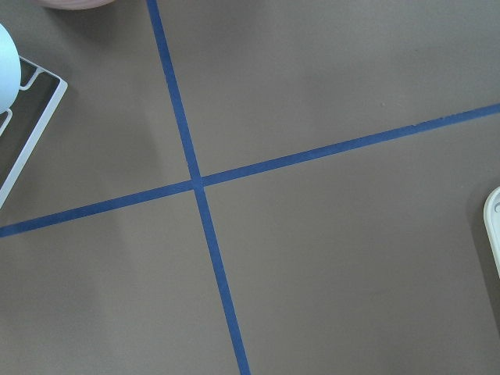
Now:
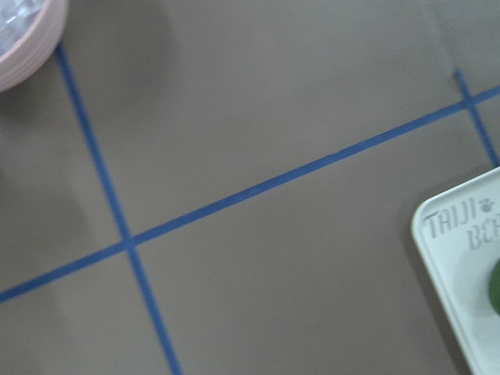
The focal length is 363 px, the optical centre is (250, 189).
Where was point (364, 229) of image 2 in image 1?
[433, 205]
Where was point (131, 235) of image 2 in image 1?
[201, 175]
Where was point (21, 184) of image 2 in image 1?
[95, 108]
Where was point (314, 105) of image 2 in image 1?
[400, 72]
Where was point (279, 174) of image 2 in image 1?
[355, 137]
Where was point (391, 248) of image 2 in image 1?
[457, 228]
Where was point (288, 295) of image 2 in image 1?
[349, 260]
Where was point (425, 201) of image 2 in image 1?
out of view
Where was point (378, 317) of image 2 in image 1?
[435, 295]
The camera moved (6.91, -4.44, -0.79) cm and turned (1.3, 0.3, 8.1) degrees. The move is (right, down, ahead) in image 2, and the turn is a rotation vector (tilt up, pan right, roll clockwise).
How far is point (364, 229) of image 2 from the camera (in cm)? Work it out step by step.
In image 1: (433, 205)
Lens distortion: small
With the camera's turn undone = (433, 205) rotated by (-1.3, -0.3, -8.1) degrees = (432, 187)
Disparity in x = 432 - 364 = 68 px
Pixels from centre = 432 - 250 = 182 px
Depth = (focal length · move right - pixels from centre · move ahead) / disparity = (363 · 6.91 - 182 · (-0.79)) / 68 = (2508.33 - (-143.78)) / 68 = 2652.11 / 68 = 39.0 cm
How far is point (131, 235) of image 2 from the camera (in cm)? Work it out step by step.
In image 1: (201, 175)
Lens distortion: small
With the camera's turn undone = (201, 175) rotated by (-1.3, -0.3, -8.1) degrees = (198, 190)
Disparity in x = 198 - 131 = 67 px
Pixels from centre = 198 - 250 = -52 px
Depth = (focal length · move right - pixels from centre · move ahead) / disparity = (363 · 6.91 - (-52) · (-0.79)) / 67 = (2508.33 - 41.08) / 67 = 2467.25 / 67 = 36.8 cm
